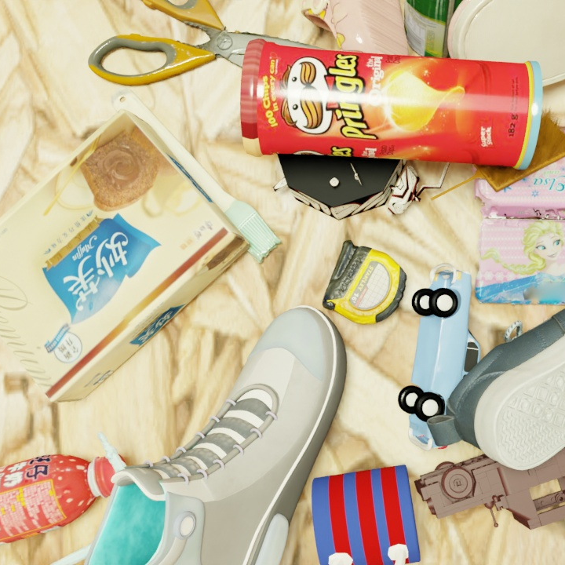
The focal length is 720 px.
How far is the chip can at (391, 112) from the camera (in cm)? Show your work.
Edges: (240, 95), (541, 112)
True size across the line of sight ≈ 22.9 cm
Size in pixels = √((541 - 240)² + (112 - 95)²) = 301 px
Distance from the camera = focal length × true size / size in pixels = 720 × 22.9 / 301 = 54.8 cm
